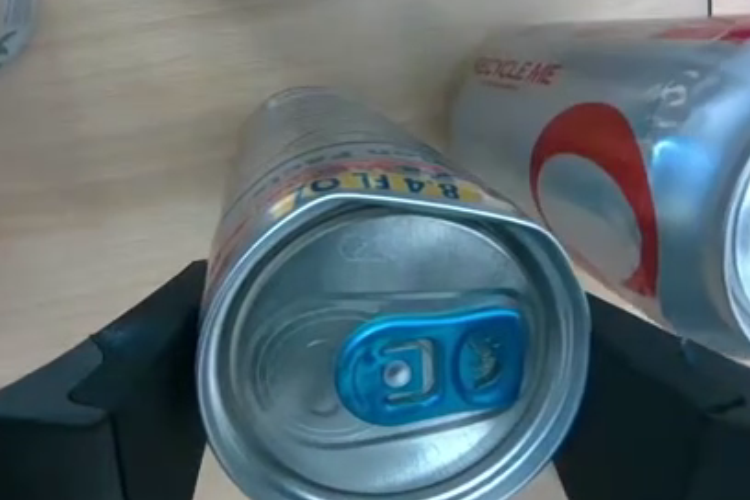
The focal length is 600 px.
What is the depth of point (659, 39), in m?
0.120
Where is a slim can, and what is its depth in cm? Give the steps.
Position in the image: (364, 199)
Edge pixels: (203, 299), (585, 299)
Size in pixels = 585 - 203 = 382 px
True size ≈ 5.0 cm
Distance from the camera = focal length × true size / size in pixels = 600 × 5.0 / 382 = 7.9 cm
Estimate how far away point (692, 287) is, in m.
0.098
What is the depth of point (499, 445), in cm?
8.3
